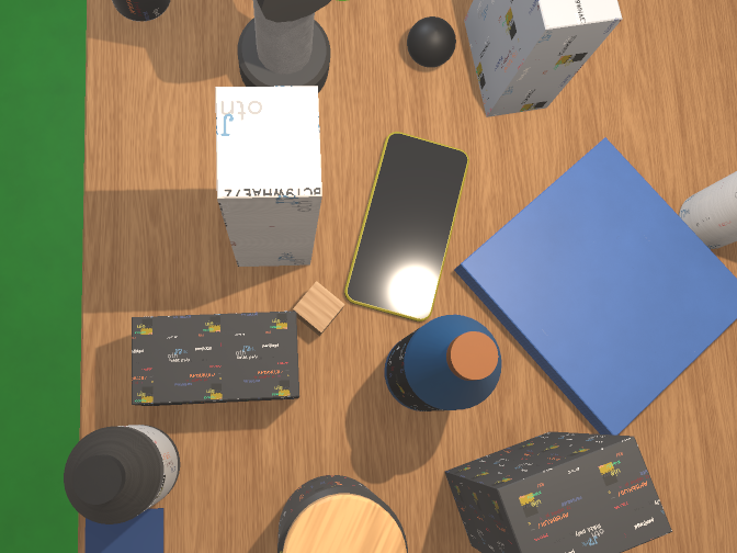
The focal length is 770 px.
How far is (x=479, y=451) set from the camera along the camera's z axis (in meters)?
0.65

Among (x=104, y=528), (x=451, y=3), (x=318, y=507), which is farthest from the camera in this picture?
(x=451, y=3)

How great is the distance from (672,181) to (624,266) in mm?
110

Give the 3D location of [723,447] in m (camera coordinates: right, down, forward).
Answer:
(0.306, 0.147, 0.674)

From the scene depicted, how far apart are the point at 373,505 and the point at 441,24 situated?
0.41 m

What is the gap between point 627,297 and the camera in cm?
66.0

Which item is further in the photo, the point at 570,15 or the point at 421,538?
the point at 421,538

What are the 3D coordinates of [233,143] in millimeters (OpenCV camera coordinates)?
(-81, -79, 456)

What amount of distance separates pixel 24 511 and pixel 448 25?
980 mm

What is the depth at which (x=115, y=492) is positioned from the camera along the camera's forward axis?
18.81 inches

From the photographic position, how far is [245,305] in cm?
65.1

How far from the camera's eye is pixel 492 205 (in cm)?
69.1

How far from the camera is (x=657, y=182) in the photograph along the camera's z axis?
712mm

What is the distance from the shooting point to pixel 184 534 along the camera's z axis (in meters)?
0.61

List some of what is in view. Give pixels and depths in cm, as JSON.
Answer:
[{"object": "box", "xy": [214, 358], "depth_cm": 57.1}, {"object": "ball", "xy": [431, 42], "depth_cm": 66.8}]

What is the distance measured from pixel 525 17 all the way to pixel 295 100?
21.5 cm

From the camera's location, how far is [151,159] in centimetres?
66.5

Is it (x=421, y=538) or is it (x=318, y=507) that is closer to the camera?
(x=318, y=507)
